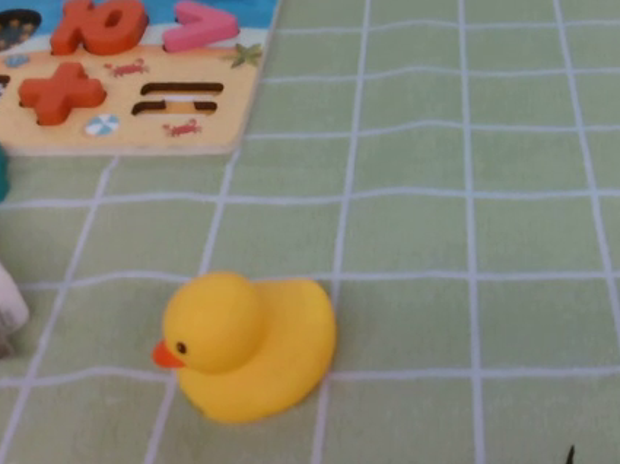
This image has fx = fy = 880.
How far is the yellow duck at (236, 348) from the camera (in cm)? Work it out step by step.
Actual span: about 5.3 cm
Endpoints: (162, 341), (332, 357)
Span in pixels = sqrt((332 - 162)^2 + (357 - 341)^2) = 171 px
Distance from the camera = focal length * actual span / span in pixels = 880 * 5.3 / 171 = 27.3 cm
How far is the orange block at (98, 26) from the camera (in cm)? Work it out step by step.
Actual span: about 4.0 cm
Endpoints: (57, 26), (146, 26)
Span in pixels = 146 - 57 = 89 px
Distance from the camera = focal length * actual span / span in pixels = 880 * 4.0 / 89 = 39.6 cm
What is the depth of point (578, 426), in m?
0.268
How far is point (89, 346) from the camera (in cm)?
29.6
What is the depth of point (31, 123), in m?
0.375
